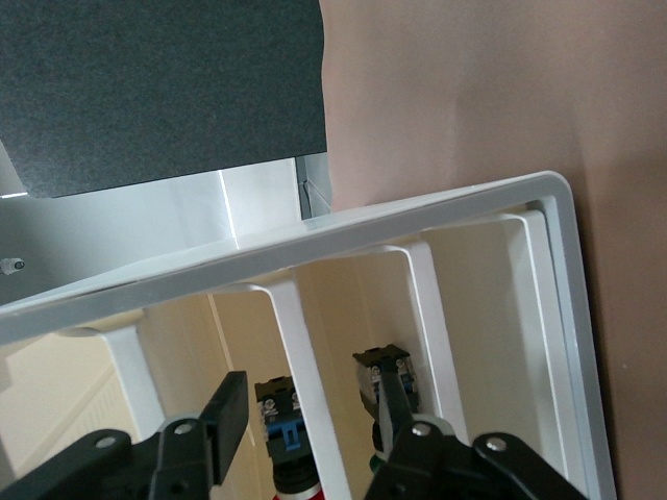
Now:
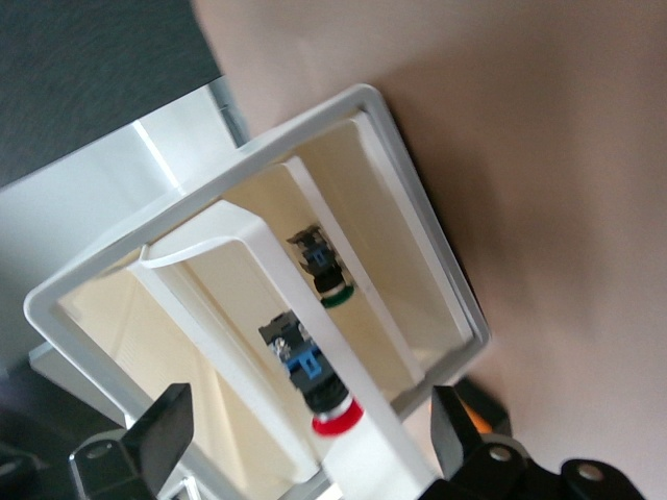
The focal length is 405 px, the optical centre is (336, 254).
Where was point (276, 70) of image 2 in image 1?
[397, 140]
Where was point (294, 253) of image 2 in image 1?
[358, 377]
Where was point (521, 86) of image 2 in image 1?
out of view
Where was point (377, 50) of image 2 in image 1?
[594, 128]
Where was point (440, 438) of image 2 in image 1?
on the gripper
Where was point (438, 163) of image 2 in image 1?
[648, 321]
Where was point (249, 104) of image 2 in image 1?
[344, 175]
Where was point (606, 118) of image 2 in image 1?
out of view
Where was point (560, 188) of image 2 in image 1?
out of view
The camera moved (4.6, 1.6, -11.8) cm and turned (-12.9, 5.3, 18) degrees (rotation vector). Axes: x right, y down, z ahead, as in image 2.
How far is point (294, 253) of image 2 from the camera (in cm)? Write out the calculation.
Same point in image 1: (358, 377)
Lens distortion: small
With the camera's turn undone = (358, 377) rotated by (12.9, -5.3, -18) degrees = (342, 277)
Shift in x = 342 - 294 = 48 px
Pixels from centre = 342 - 336 = 6 px
Depth = (focal length * move right - pixels from centre * move ahead) / shift = (405 * 4.6 - 6 * (-11.8)) / 48 = (1863 - (-70.8)) / 48 = 1933.8 / 48 = 40.3 cm
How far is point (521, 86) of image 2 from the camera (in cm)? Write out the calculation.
Same point in image 1: out of view, so can't triangulate
Estimated depth: about 21.4 cm
